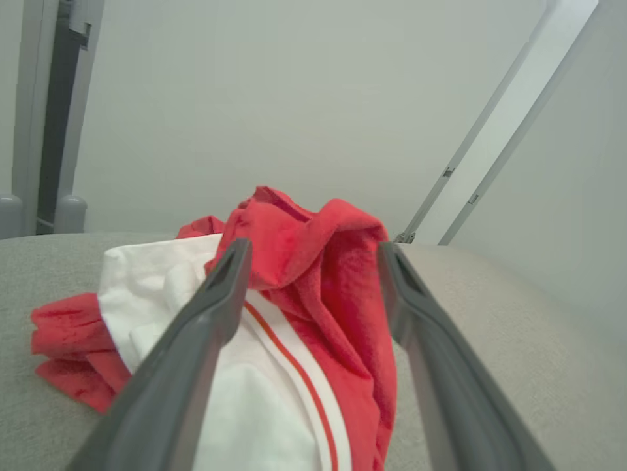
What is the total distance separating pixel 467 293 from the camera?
51.0cm

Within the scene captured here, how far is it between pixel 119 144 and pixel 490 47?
0.93 m

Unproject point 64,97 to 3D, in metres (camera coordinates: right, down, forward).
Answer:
(-0.341, -0.190, 0.428)

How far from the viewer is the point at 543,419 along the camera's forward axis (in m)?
0.30

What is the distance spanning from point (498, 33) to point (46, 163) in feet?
3.46

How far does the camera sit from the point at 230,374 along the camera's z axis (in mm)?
133

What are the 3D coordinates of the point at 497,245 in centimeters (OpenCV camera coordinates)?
(57.2, 3.2, 97.9)

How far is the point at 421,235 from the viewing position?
4.116 feet

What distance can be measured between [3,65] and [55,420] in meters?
0.44

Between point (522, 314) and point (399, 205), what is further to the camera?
point (399, 205)

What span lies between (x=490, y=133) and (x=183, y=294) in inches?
45.66

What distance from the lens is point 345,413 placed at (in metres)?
0.14

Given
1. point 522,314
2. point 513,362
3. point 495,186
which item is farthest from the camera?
point 495,186

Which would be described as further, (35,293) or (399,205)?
(399,205)

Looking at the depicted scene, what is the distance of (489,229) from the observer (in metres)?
1.03

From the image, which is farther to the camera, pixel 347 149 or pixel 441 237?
pixel 441 237

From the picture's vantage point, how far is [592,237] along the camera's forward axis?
2.502 feet

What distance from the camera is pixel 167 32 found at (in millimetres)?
446

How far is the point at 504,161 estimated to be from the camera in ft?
3.29

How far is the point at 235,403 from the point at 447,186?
119.2cm

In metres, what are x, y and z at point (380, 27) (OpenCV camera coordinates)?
(0.134, -0.416, 0.628)

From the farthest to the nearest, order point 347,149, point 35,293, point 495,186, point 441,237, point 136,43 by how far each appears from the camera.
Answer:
1. point 441,237
2. point 495,186
3. point 347,149
4. point 136,43
5. point 35,293

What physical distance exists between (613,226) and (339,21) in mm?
779
